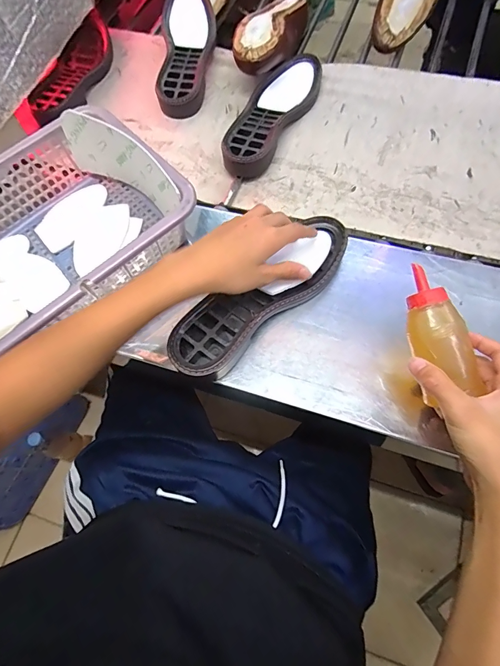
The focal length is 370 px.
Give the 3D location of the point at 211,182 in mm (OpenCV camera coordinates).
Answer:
(-59, -229, 564)

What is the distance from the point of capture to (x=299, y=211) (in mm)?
525

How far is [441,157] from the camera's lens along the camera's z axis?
1.758 ft

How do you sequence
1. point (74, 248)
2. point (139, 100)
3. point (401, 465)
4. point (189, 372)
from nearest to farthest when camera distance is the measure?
point (189, 372)
point (74, 248)
point (139, 100)
point (401, 465)

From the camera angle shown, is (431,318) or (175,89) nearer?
(431,318)

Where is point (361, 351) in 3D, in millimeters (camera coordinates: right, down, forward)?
(126, 20, 417)

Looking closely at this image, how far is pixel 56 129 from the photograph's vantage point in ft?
1.54

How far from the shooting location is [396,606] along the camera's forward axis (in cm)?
86.1

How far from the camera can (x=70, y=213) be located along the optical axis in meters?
0.51

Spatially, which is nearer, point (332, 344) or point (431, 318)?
point (431, 318)

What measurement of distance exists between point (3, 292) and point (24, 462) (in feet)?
2.28

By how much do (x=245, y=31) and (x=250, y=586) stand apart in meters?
0.73

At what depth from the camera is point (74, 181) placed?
1.732 ft

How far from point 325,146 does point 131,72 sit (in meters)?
0.39

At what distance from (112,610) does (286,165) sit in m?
0.56

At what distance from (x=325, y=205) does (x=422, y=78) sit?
287 mm

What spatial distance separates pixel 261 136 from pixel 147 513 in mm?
525

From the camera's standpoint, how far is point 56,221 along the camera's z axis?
50.6cm

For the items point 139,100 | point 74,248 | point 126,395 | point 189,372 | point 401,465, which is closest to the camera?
point 189,372

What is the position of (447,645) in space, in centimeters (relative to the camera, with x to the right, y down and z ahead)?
(14.6, 23.2, 27.4)

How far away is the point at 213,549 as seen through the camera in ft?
1.12

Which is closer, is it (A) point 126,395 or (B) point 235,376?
(B) point 235,376

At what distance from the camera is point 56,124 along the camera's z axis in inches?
18.32
